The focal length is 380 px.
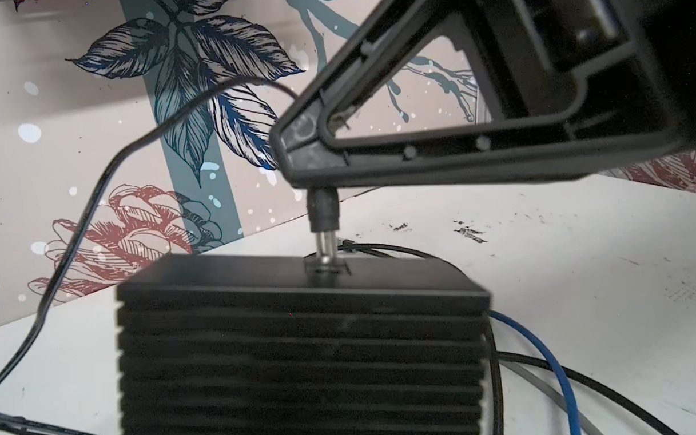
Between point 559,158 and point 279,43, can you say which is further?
point 279,43

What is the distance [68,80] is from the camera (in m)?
0.45

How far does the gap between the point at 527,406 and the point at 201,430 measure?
0.30 meters

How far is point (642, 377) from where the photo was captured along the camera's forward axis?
0.32m

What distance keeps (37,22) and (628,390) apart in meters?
0.67

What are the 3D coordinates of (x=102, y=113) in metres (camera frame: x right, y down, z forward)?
(-0.331, -0.131, 0.480)

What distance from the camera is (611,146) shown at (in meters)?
0.08

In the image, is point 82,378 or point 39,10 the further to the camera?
point 39,10

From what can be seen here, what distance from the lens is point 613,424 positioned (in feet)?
0.93

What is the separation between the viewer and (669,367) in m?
0.32

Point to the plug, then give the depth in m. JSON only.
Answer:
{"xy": [321, 220], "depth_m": 0.099}

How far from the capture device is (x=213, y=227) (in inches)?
23.65

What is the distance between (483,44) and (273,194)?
0.57 metres

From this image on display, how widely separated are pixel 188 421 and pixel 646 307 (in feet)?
1.43

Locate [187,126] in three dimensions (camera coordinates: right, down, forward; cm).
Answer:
(-24.1, -12.7, 54.8)

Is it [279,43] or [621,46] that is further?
[279,43]

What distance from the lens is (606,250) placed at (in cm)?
47.5

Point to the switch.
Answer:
[301,393]

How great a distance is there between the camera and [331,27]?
2.115 feet
